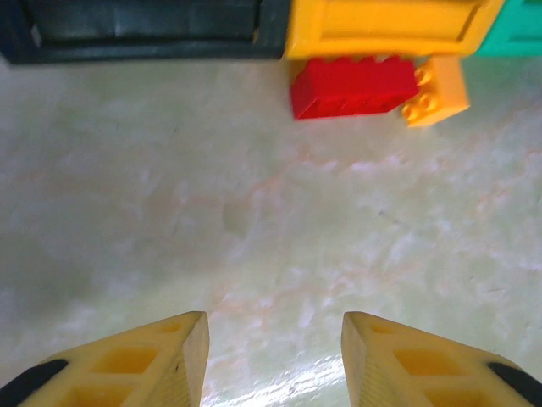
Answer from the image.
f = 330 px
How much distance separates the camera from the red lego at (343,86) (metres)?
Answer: 0.169 metres
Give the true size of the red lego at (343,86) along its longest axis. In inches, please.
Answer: 2.7 inches
